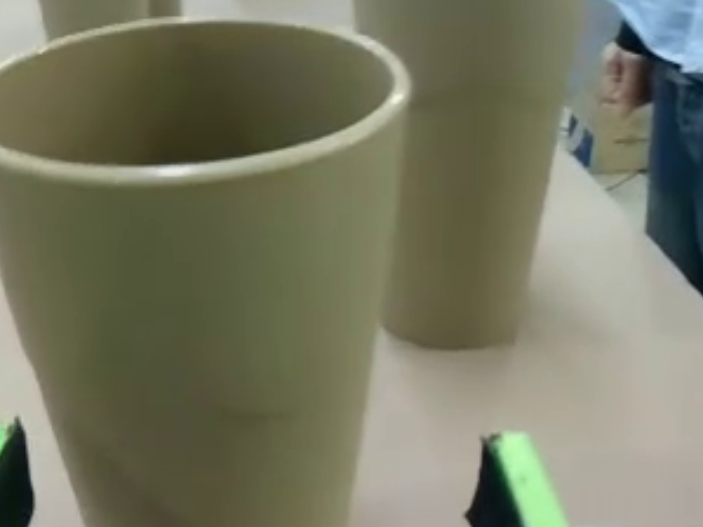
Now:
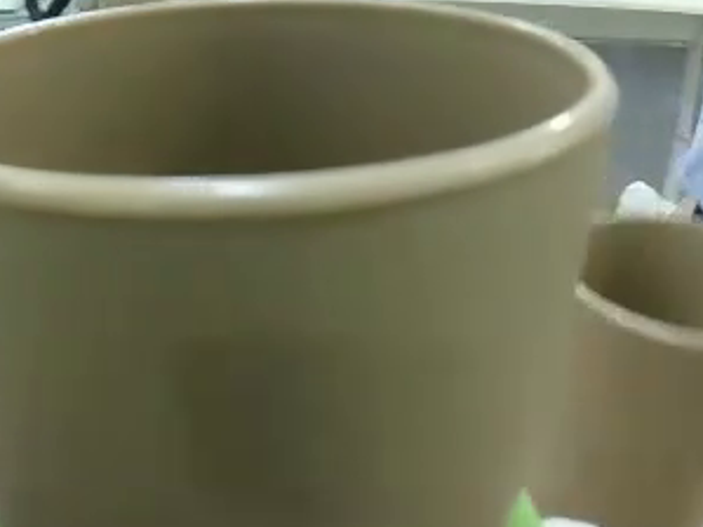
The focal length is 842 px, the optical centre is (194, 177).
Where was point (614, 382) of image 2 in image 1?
[397, 16]
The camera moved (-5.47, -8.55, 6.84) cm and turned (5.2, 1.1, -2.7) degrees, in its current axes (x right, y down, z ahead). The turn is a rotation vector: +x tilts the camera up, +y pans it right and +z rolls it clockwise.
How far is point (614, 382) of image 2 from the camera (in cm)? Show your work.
In image 1: (397, 16)
Lens distortion: too large to triangulate
Estimated depth ≈ 21.8 cm
